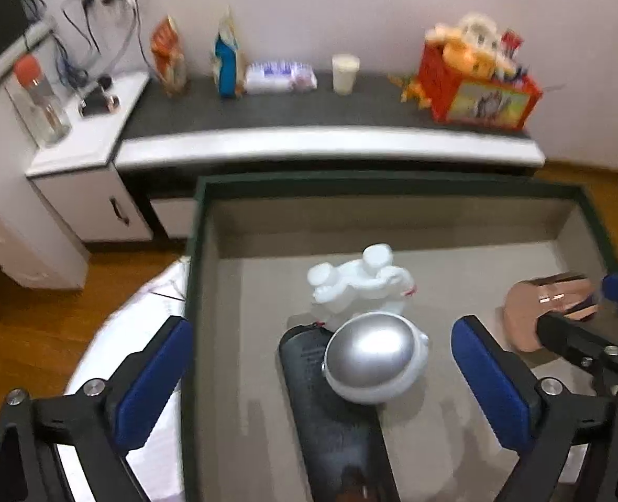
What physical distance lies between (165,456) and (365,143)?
711 millimetres

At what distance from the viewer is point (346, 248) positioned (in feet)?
0.690

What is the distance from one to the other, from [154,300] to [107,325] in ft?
0.144

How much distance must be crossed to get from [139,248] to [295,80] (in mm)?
740

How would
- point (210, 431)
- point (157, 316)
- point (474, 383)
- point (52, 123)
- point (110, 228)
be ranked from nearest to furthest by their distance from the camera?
point (474, 383)
point (210, 431)
point (157, 316)
point (52, 123)
point (110, 228)

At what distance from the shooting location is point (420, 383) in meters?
0.170

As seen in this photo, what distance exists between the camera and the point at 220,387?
0.162 meters

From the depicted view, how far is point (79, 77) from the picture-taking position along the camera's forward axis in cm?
72.5

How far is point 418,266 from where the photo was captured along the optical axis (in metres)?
0.208

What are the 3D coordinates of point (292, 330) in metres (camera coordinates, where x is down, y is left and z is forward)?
(0.044, 0.009, 0.173)

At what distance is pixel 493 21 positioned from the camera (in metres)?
0.693

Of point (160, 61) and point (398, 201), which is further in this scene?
point (160, 61)

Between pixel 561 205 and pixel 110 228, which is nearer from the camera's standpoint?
pixel 561 205

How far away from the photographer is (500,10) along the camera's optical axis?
65.3 cm

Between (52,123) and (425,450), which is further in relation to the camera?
(52,123)

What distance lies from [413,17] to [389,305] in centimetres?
93.2

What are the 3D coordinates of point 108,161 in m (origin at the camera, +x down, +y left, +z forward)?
(-0.203, 0.480, 0.641)

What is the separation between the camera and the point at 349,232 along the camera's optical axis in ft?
0.680

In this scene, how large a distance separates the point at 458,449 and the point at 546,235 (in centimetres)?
18.7

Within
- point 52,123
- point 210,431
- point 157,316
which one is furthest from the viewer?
point 52,123

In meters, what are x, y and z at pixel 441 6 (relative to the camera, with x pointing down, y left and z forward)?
(-0.700, -0.380, 0.675)

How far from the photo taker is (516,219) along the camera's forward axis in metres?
0.210

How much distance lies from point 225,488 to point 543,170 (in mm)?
1771
